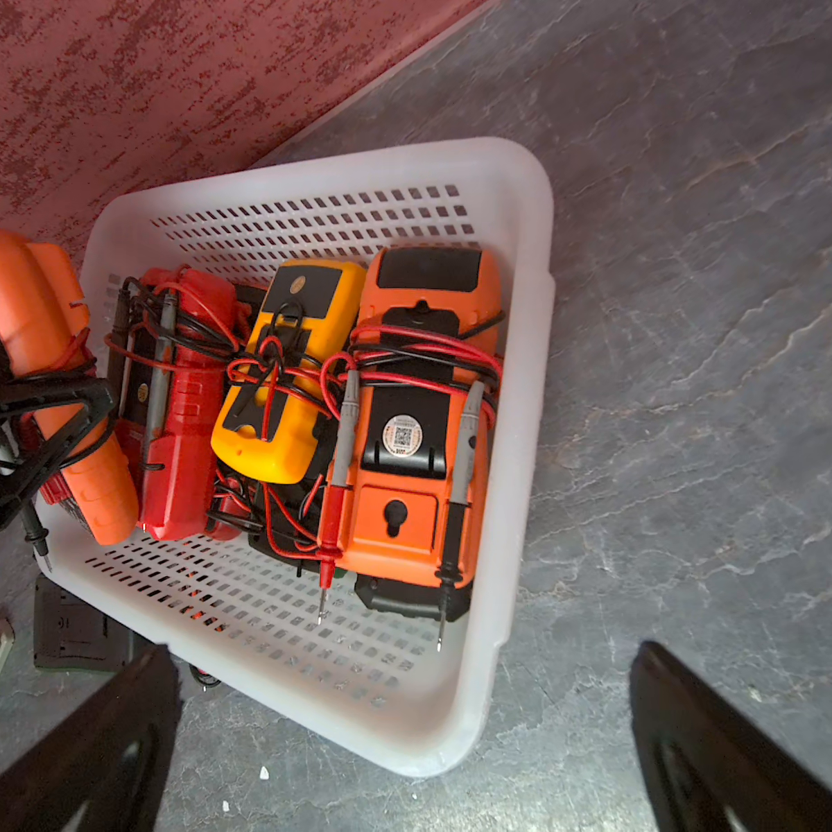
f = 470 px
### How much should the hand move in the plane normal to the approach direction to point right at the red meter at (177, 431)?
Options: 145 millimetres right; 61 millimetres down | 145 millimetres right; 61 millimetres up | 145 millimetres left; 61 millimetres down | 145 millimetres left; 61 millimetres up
145 millimetres left; 61 millimetres down

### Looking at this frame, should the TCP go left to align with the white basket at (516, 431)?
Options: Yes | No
No

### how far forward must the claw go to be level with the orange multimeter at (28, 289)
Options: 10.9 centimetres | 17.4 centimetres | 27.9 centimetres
17.4 centimetres

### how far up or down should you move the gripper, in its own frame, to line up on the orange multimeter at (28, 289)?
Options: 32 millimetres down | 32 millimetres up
32 millimetres up

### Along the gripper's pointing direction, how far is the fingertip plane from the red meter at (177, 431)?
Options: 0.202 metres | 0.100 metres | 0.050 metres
0.202 metres

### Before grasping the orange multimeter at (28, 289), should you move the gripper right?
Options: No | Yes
No

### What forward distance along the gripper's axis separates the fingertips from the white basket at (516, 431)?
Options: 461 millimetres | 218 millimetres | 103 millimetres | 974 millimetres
103 millimetres

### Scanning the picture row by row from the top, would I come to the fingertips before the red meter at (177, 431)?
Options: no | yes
no

